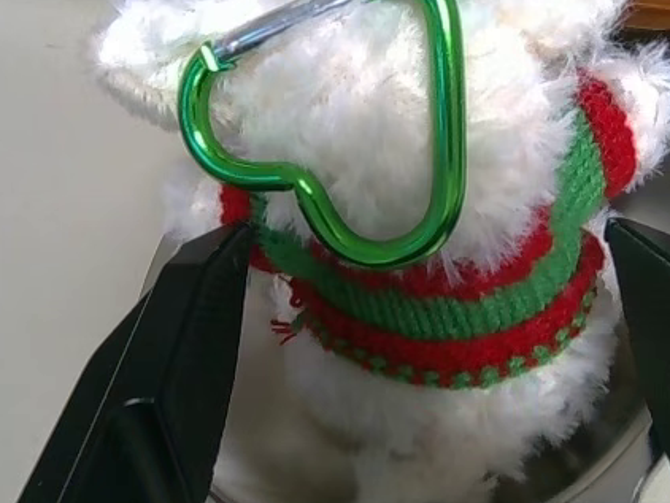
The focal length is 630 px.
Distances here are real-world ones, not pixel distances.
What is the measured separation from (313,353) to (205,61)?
62 millimetres

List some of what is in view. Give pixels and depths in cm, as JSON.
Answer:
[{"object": "green clip", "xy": [354, 127], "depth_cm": 8.9}]

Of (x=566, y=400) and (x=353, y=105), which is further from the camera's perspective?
(x=566, y=400)

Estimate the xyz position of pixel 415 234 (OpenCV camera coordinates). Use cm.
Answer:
(1.2, -0.3, 8.9)

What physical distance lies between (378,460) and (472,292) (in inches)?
1.85

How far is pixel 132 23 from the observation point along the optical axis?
0.333 feet

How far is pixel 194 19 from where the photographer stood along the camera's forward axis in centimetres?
9.8

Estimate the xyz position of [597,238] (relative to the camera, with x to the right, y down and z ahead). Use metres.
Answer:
(0.054, -0.003, 0.124)

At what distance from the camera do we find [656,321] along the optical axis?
0.09 m

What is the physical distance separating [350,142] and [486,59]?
23 millimetres

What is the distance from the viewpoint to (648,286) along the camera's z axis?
0.298 ft

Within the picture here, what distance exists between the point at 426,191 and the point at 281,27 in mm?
32

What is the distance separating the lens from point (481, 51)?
8.7 centimetres

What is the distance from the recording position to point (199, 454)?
0.265 feet

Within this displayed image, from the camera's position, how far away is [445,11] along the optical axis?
0.08 m

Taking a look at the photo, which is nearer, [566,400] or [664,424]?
[664,424]

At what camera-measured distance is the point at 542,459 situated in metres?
0.13

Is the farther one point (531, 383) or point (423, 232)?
point (531, 383)
